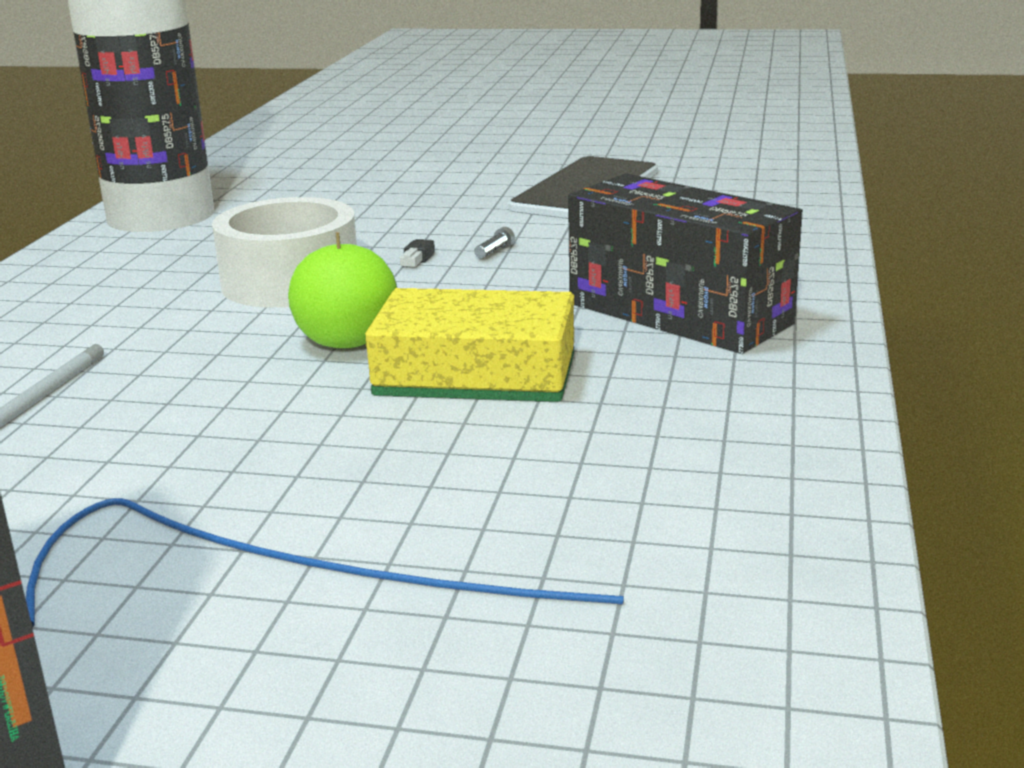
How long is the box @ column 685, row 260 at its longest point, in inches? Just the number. 5.8
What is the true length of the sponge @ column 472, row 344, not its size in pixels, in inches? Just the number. 4.7
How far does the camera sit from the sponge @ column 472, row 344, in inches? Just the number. 27.7
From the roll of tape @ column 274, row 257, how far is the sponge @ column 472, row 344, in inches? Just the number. 8.1
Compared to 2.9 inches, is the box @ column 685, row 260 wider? Yes.
